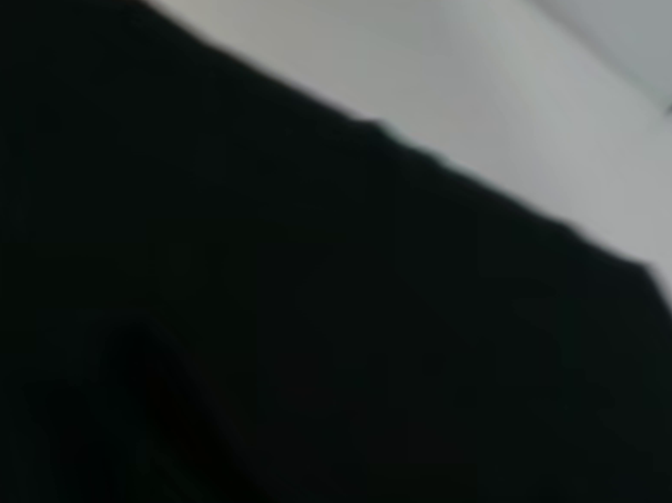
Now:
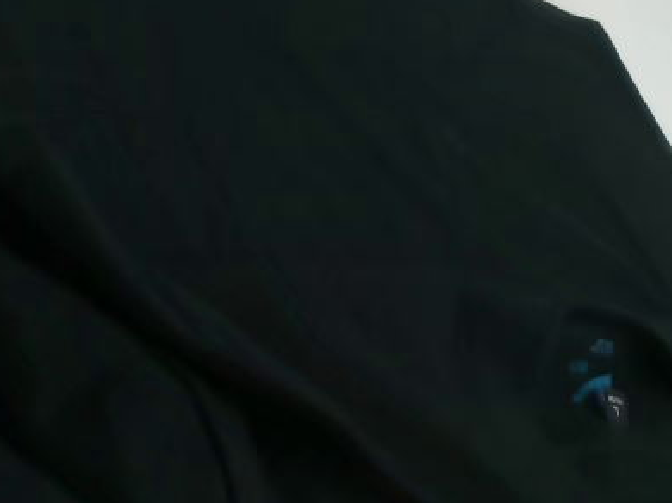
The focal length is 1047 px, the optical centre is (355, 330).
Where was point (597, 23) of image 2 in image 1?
[650, 263]
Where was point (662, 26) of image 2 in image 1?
out of view
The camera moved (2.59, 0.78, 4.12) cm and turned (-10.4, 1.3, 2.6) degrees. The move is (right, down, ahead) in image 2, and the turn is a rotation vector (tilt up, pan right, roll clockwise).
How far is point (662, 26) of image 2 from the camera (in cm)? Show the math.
In image 1: out of view, so can't triangulate
Depth ≈ 77.6 cm
